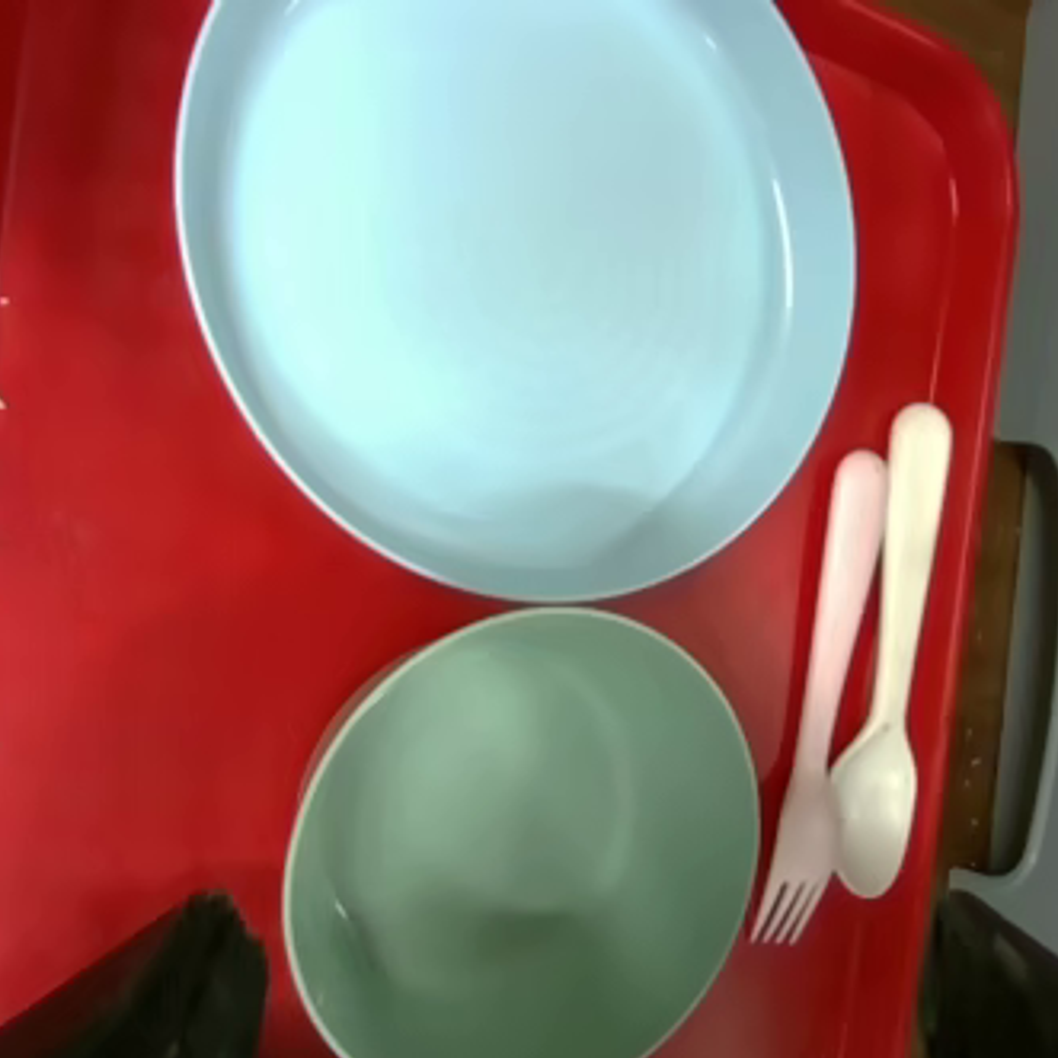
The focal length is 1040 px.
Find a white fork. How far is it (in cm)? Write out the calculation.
Position in the image: (807, 826)
Edges: (785, 942), (874, 455)
Size in pixels = √((874 − 785)² + (942 − 455)²) = 495 px
True size ≈ 15.6 cm
Distance = focal length × true size / size in pixels = 1040 × 15.6 / 495 = 32.8 cm
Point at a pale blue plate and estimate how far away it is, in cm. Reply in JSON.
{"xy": [516, 212], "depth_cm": 27.1}
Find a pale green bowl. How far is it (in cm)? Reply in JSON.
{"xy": [532, 819], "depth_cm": 28.2}
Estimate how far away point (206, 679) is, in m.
0.25
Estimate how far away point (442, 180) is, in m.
0.26
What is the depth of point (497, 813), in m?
0.28
